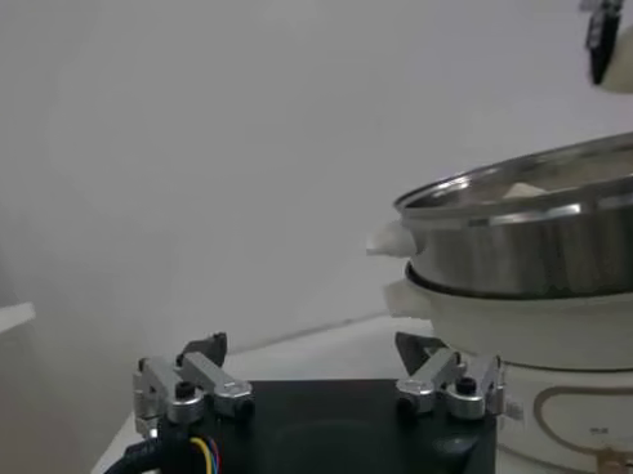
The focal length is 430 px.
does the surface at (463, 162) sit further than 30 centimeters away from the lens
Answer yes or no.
Yes
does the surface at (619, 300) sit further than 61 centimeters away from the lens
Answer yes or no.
No
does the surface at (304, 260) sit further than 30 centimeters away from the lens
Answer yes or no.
Yes
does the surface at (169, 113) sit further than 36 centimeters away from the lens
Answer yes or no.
Yes
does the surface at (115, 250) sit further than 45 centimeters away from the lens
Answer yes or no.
Yes
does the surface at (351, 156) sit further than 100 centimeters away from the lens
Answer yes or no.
No
